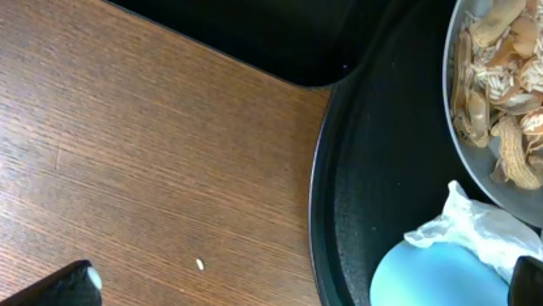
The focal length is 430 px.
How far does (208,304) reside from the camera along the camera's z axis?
0.857ft

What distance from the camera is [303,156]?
0.236 m

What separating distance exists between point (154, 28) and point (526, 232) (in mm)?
217

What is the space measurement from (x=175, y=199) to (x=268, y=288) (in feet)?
0.251

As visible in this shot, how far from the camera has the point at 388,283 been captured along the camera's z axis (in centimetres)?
23.5

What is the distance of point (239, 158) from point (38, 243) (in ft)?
0.406

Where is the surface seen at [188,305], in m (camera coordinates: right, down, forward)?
(-0.049, 0.090, 0.262)

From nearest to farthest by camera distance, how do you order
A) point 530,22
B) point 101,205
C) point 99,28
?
point 530,22
point 99,28
point 101,205

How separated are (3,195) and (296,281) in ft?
0.560

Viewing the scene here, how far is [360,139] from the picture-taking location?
0.230 m

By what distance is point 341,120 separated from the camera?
21.8cm

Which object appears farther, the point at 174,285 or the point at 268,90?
the point at 174,285

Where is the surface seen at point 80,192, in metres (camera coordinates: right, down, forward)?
(-0.105, 0.022, 0.244)

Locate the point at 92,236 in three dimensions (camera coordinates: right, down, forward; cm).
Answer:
(-10.1, 4.6, 25.0)

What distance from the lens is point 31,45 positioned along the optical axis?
8.81 inches

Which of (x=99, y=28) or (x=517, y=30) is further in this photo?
(x=99, y=28)

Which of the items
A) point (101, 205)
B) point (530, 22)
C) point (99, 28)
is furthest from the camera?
point (101, 205)

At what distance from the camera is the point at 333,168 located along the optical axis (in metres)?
0.229

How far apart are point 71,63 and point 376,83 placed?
15.9cm

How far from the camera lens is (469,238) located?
0.211 metres

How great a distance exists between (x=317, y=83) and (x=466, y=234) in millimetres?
109

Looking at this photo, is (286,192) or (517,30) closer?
(517,30)

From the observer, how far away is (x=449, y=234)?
0.219 m
